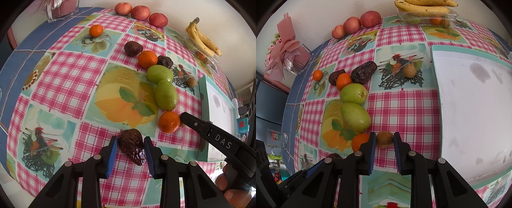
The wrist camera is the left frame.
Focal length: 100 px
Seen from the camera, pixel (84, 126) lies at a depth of 0.132 metres.
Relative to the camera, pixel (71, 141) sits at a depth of 0.121 metres.
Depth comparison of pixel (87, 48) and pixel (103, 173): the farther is pixel (87, 48).
